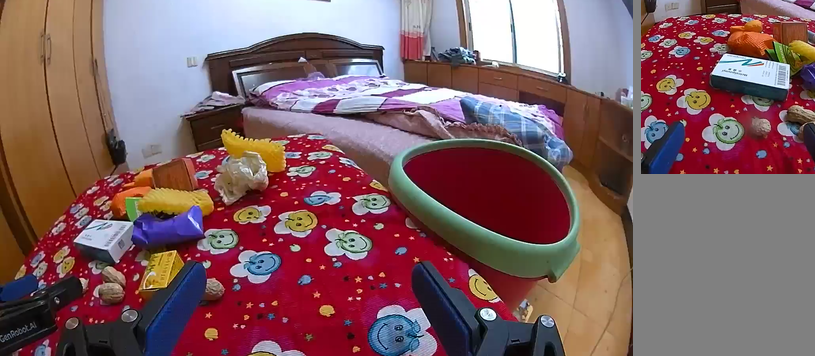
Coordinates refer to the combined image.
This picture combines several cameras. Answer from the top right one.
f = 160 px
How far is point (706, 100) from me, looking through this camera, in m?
About 0.174m.
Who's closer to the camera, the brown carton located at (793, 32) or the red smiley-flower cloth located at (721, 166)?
Closer: the red smiley-flower cloth
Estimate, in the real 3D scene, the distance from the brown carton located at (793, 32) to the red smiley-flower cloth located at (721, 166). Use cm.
Roughly 22.4cm in a straight line.
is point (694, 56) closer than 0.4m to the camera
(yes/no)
yes
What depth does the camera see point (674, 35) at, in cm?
32.4cm, roughly.
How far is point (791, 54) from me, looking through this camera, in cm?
Its depth is about 19.9cm.
